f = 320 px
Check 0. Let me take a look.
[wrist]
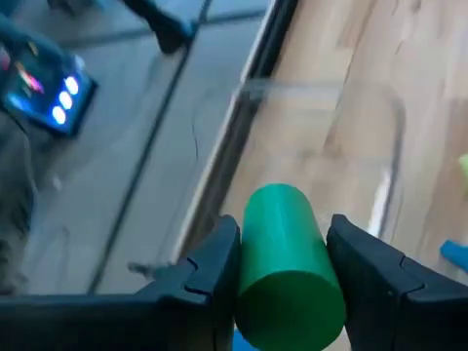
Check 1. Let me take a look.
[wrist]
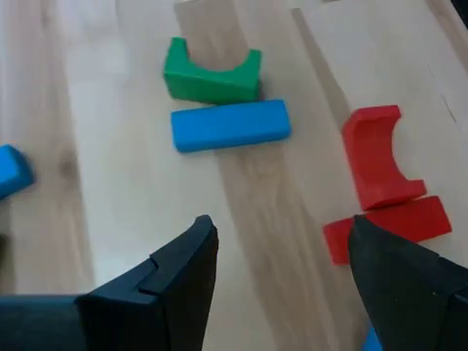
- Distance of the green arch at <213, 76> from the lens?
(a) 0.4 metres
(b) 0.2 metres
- (b)
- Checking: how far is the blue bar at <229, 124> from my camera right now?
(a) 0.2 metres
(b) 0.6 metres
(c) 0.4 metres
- (a)
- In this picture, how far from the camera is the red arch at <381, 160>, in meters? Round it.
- 0.2 metres
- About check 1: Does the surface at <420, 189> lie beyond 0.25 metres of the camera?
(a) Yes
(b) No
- (b)
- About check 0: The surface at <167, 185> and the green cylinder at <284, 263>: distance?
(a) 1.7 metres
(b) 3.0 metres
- (a)
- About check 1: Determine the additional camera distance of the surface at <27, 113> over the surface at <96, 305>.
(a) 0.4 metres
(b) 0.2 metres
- (b)
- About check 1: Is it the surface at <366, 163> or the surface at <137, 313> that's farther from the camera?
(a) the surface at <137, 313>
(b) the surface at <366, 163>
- (b)
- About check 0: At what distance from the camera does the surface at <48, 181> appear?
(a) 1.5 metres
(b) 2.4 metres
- (b)
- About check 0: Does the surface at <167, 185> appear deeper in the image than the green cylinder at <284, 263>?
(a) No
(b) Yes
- (b)
